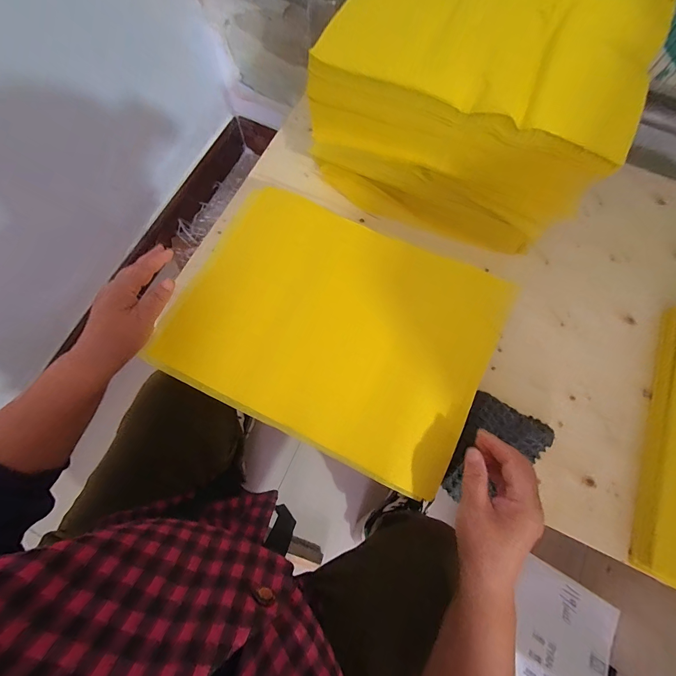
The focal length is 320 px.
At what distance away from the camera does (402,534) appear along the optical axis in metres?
0.418

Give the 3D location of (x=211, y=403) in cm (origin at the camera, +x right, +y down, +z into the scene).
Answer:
(-18.9, 9.8, 48.2)

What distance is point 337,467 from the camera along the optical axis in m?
0.821

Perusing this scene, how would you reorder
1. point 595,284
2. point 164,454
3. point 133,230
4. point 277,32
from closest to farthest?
1. point 164,454
2. point 595,284
3. point 277,32
4. point 133,230

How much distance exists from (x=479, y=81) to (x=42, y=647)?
0.561 metres

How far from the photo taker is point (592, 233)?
1.780ft

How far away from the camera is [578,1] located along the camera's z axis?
1.197ft

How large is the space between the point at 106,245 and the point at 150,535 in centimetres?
86.8

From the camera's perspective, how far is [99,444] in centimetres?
48.3

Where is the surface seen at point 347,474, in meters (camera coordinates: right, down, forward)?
(0.023, 0.343, 0.816)

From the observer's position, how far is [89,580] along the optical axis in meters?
0.195

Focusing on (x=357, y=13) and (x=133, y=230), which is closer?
(x=357, y=13)

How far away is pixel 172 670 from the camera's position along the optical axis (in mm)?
174

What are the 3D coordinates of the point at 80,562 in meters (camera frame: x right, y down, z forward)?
(-0.159, 0.139, 0.200)

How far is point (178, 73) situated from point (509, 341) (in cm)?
100.1

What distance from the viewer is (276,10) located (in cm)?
70.6

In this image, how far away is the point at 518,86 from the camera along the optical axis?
347mm

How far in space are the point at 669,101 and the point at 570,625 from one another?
93.6cm

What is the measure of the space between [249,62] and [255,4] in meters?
0.142

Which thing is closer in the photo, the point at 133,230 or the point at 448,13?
the point at 448,13

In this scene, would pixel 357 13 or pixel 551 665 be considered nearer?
pixel 357 13

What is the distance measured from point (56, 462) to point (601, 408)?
26.21 inches

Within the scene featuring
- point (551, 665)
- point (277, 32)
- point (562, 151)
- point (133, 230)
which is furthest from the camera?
point (133, 230)
